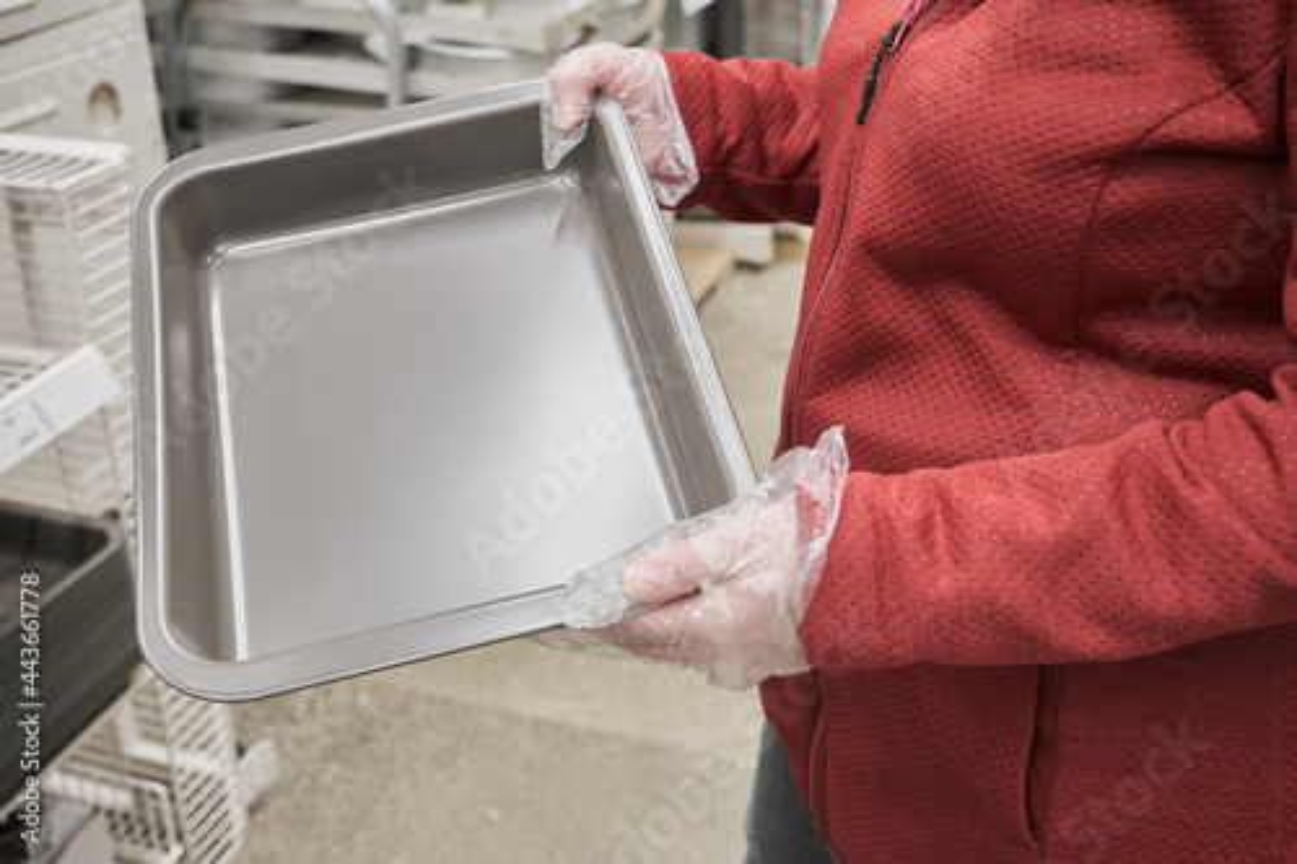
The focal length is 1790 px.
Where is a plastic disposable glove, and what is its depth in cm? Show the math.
Position in the image: (722, 577)
Edges: (559, 644), (841, 496)
Apparent span = sqrt((841 - 559)**2 + (644 - 496)**2) = 318 px
True span ~ 16.4 cm
Depth = focal length * true span / apparent span = 1790 * 16.4 / 318 = 92.3 cm
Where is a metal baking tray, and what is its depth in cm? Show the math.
Position in the image: (403, 390)
Edges: (138, 608), (652, 198)
Apparent span = sqrt((652 - 138)**2 + (608 - 198)**2) = 657 px
True span ~ 40.7 cm
Depth = focal length * true span / apparent span = 1790 * 40.7 / 657 = 110.9 cm
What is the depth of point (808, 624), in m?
0.905
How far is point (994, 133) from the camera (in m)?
0.913
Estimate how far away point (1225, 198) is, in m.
0.882
